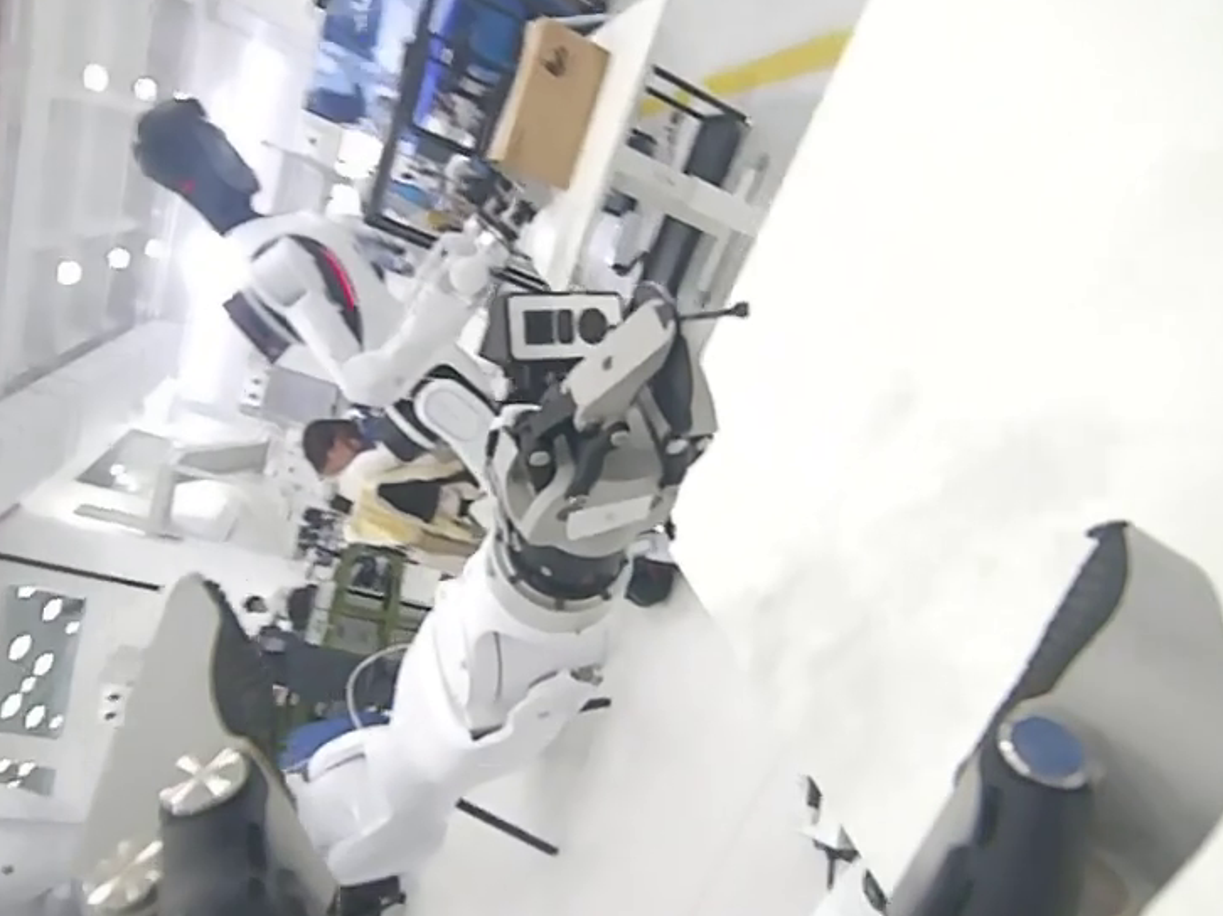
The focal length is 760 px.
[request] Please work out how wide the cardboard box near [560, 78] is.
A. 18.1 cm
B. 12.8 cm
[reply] A
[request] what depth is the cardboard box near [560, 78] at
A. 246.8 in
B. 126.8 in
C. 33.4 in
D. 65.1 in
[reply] D
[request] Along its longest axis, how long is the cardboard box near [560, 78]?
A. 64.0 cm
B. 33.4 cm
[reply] B
